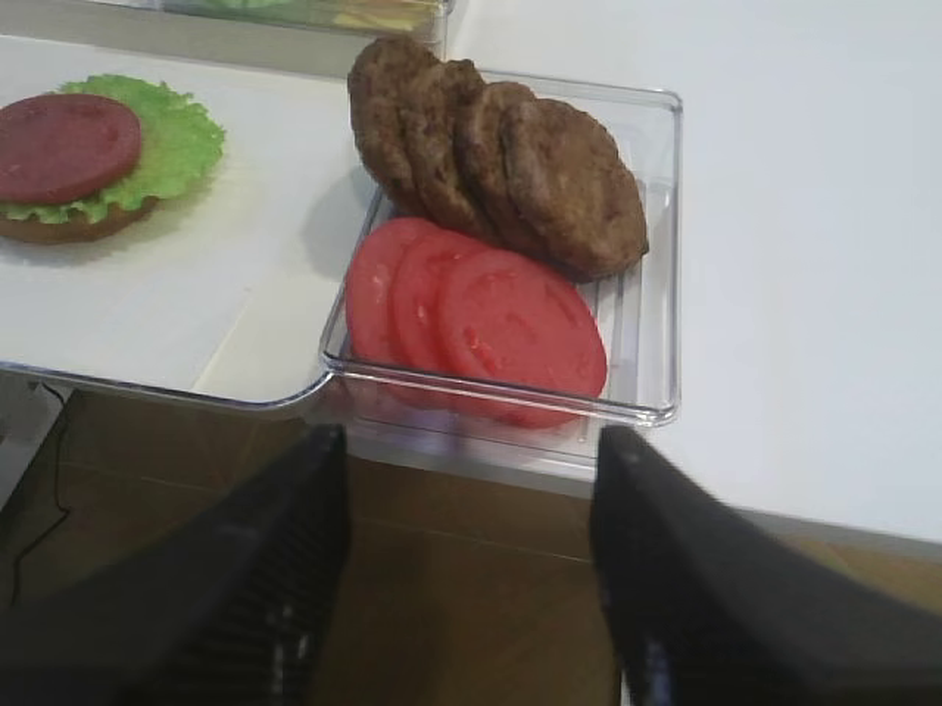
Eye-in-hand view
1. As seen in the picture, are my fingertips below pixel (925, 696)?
no
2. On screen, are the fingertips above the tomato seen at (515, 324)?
no
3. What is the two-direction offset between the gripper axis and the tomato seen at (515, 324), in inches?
right by 0.7 inches and down by 1.5 inches
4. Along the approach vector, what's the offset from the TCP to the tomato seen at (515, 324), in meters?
0.169 meters
